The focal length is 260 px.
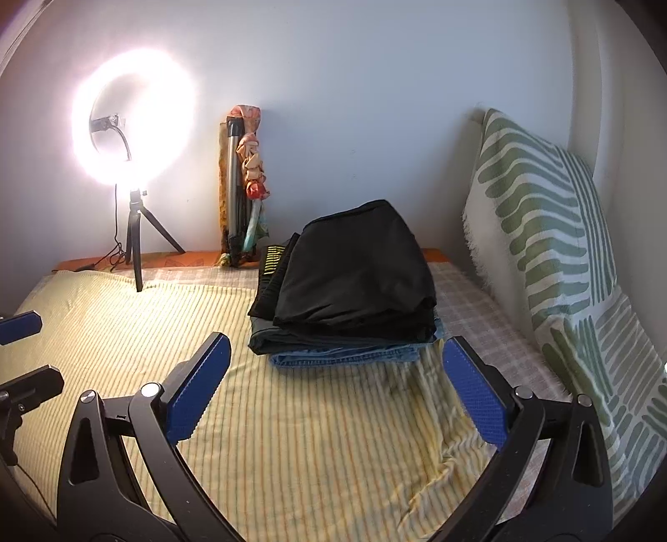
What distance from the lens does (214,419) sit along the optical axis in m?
0.220

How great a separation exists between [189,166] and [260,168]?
163 mm

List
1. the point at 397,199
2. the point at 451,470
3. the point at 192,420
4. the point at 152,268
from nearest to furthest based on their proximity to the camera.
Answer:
the point at 192,420 → the point at 451,470 → the point at 152,268 → the point at 397,199

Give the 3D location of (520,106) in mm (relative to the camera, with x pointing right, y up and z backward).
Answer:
(526, 455, -487)

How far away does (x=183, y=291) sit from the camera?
41.3cm

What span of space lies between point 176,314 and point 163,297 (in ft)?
0.215

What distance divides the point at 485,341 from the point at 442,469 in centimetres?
24.9

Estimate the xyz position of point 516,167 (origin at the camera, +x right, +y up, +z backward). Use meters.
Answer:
(0.386, 0.210, -0.424)

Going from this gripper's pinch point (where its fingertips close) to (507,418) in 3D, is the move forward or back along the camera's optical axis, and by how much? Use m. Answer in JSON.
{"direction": "back", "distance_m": 0.079}

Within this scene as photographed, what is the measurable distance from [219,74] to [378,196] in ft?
1.429

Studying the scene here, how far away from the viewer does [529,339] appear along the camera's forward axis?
37.1 centimetres

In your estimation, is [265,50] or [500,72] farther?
[500,72]

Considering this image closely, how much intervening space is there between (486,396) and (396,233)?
0.926ft

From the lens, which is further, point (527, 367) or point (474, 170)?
point (474, 170)

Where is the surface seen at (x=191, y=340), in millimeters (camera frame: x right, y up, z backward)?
(-207, -107, -318)

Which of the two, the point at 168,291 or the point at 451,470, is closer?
the point at 451,470

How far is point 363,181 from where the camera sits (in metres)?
0.543

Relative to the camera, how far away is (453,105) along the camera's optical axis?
0.475 meters

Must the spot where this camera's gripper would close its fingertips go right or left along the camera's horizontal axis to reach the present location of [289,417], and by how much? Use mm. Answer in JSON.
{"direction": "left", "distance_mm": 51}

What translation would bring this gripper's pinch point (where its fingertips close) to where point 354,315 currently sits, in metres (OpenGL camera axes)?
(0.017, -0.012, -0.113)

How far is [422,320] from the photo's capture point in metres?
0.277

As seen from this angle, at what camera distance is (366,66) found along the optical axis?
40.2 cm

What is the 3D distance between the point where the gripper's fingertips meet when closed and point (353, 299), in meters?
0.127

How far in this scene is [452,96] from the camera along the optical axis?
0.461 metres

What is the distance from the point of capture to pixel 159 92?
326mm

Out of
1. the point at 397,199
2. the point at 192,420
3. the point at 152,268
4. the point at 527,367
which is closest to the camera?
the point at 192,420

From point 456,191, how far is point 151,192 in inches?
28.83
